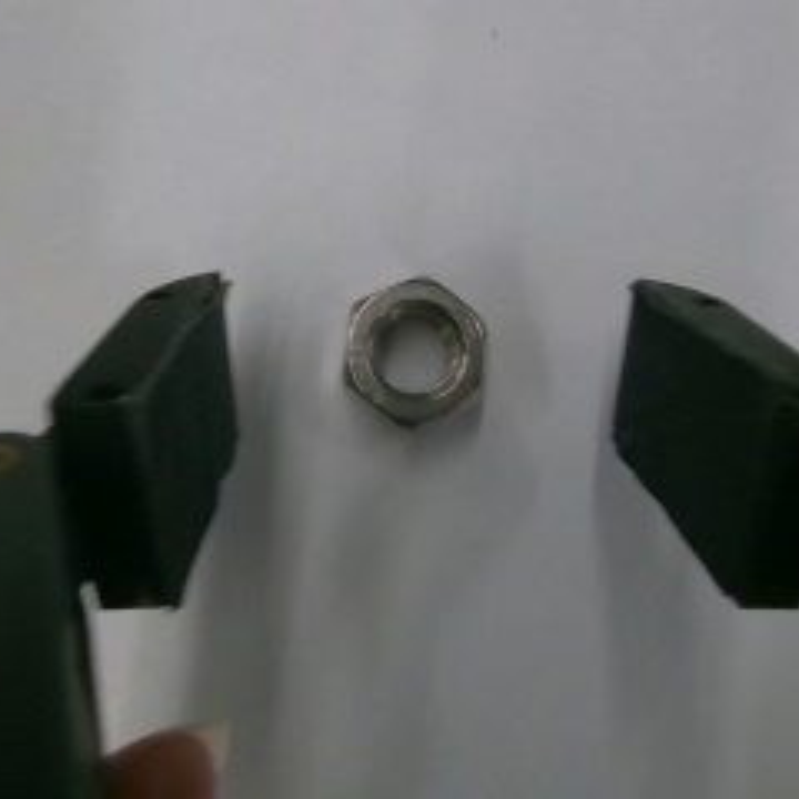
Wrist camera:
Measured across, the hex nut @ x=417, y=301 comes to 0.022 m.
